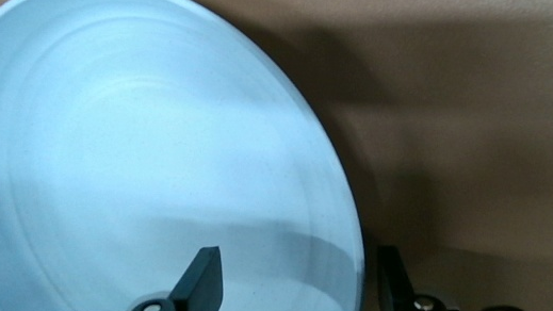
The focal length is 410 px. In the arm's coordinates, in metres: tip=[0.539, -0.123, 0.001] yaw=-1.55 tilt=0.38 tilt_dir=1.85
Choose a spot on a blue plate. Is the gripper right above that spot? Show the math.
Blue plate: pixel (153, 177)
Going straight down, the gripper lands at: (301, 260)
Gap right in the picture ≈ -0.072 m
Gap up in the picture ≈ 0.027 m
Picture right, in the arm's axes = (cos(yaw), sin(yaw)) = (cos(-1.55), sin(-1.55)) = (0.021, -1.000)
Picture up, in the arm's axes = (-sin(yaw), cos(yaw)) = (1.000, 0.021)
Move = gap right * picture right + gap up * picture up = -0.072 * (0.021, -1.000) + 0.027 * (1.000, 0.021) = (0.025, 0.073) m
Target = tip + move = (0.539, -0.123) + (0.025, 0.073) = (0.564, -0.050) m
Length of the move = sqrt(0.025^2 + 0.073^2) = 0.077 m
Lined up (within 0.02 m)? 0.077 >= 0.02, so no
